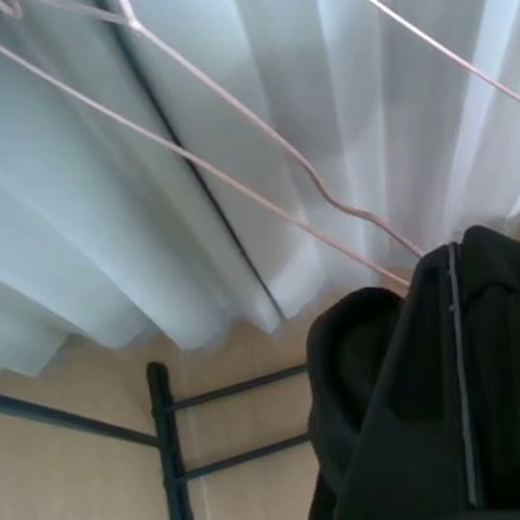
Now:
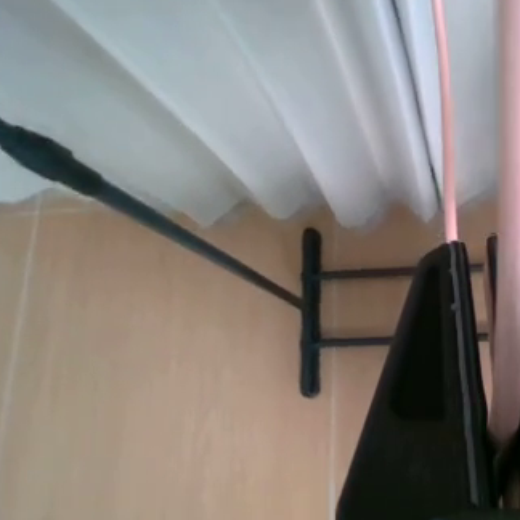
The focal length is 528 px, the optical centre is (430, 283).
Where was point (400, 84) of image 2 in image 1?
[211, 218]
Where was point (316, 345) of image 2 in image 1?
[182, 480]
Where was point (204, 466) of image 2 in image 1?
out of view
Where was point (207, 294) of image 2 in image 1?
[45, 458]
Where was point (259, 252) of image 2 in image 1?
[99, 399]
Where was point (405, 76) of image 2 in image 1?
[214, 211]
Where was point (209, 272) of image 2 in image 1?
[43, 433]
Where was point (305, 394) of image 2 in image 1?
out of view
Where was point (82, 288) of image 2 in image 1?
out of view
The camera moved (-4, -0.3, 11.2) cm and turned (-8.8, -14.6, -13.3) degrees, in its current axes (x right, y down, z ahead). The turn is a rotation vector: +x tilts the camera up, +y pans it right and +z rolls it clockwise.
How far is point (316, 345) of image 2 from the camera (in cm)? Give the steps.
In image 1: (182, 480)
Lens distortion: small
With the camera's turn undone = (182, 480) rotated by (8.8, 14.6, 13.3) degrees = (312, 340)
Shift in y = 340 - 345 = -5 px, too small to triangulate
Depth ~ 123.1 cm
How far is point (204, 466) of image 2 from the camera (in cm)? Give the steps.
In image 1: out of view, so can't triangulate
Depth ~ 119.3 cm
